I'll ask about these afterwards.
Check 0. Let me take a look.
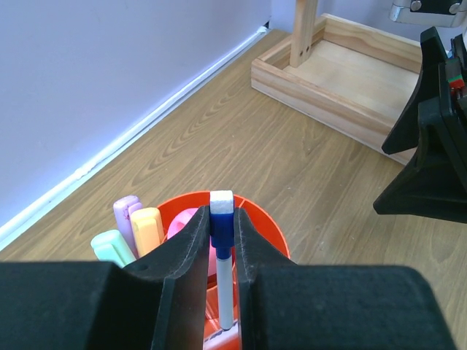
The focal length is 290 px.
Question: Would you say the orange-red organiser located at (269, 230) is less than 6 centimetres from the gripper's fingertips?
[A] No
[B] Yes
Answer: [A]

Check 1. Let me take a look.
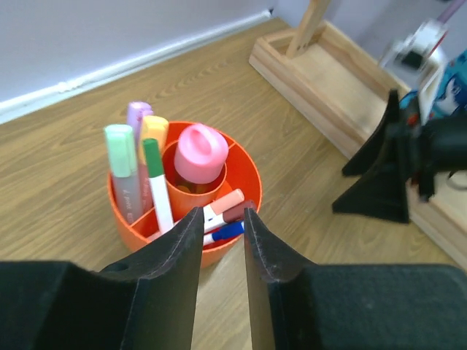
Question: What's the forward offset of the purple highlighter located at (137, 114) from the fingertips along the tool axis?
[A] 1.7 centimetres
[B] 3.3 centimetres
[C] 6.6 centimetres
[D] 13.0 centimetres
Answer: [D]

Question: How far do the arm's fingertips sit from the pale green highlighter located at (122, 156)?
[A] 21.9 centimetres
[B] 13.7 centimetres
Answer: [B]

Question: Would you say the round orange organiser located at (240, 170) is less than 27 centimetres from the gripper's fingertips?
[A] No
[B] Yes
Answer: [B]

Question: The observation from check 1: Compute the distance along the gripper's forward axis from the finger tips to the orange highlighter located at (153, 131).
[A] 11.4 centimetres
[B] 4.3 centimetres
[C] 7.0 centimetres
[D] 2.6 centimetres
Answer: [A]

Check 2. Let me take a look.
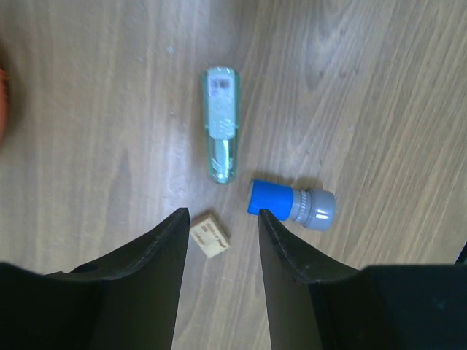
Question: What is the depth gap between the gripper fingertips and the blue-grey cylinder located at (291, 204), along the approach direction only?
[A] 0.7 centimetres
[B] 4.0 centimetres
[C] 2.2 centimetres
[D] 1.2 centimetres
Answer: [B]

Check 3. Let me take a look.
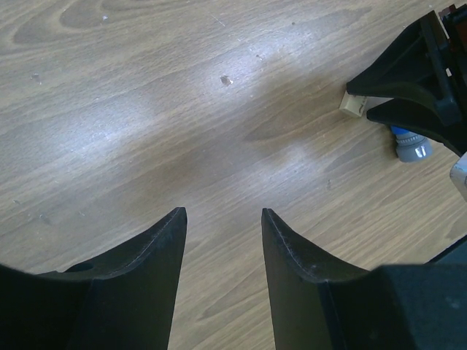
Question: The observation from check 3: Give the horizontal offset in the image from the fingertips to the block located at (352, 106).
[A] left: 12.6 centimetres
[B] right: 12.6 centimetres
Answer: [B]

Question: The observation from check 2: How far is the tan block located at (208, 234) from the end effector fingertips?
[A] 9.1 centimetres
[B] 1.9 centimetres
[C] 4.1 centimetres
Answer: [A]

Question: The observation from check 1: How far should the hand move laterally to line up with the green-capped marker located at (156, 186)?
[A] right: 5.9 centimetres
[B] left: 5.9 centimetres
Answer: [B]

